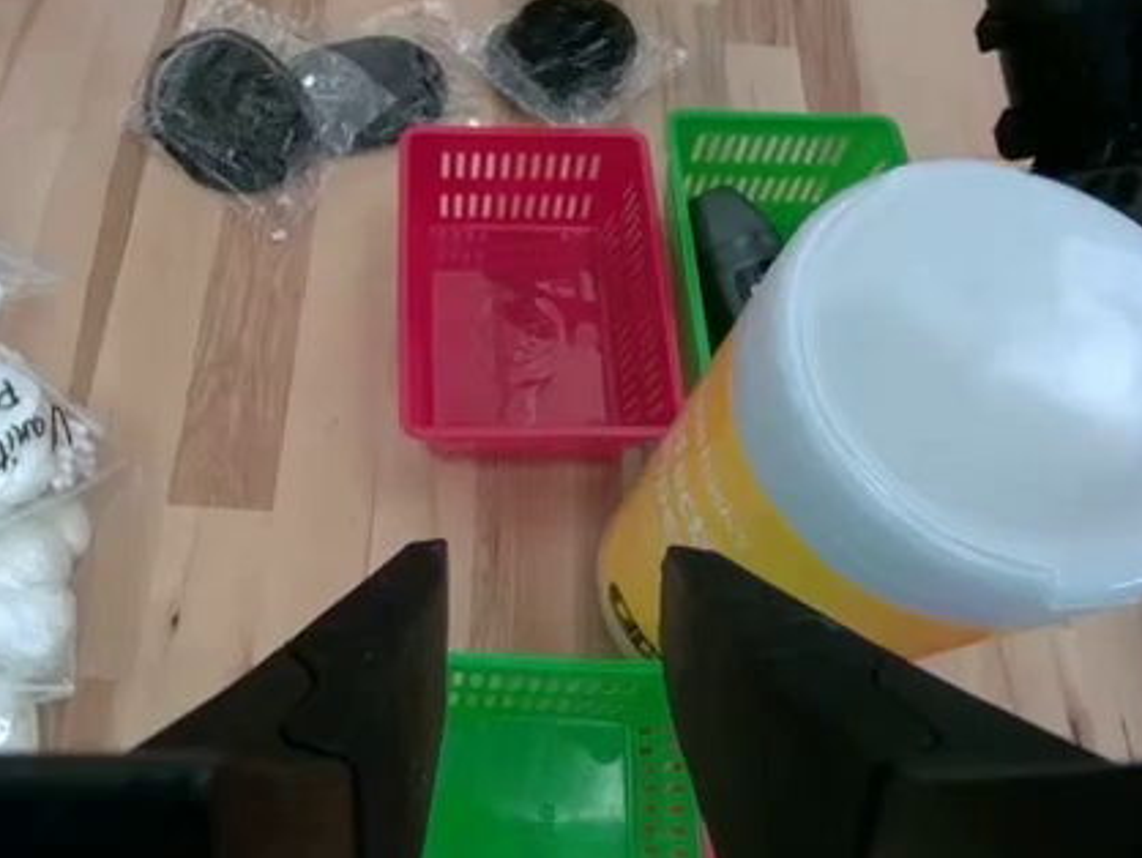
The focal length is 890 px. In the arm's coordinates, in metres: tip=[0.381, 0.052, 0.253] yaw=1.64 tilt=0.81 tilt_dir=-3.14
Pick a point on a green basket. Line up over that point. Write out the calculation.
Green basket: pixel (566, 750)
Spot straight below the gripper: (454, 758)
Error right in the picture ≈ 0.044 m
Error up in the picture ≈ 0.003 m
Picture right, in the arm's axes = (cos(yaw), sin(yaw)) = (cos(1.64), sin(1.64)) = (-0.069, 0.998)
Picture up, in the arm's axes = (-sin(yaw), cos(yaw)) = (-0.998, -0.069)
Move = error right × picture right + error up × picture up = 0.044 × (-0.069, 0.998) + 0.003 × (-0.998, -0.069) = (-0.006, 0.044) m
Target = tip + move = (0.381, 0.052) + (-0.006, 0.044) = (0.375, 0.096) m
Length of the move = √((-0.006)² + 0.044²) = 0.044 m
Lined up before moving (within 0.02 m)? 0.044 ≥ 0.02, so no
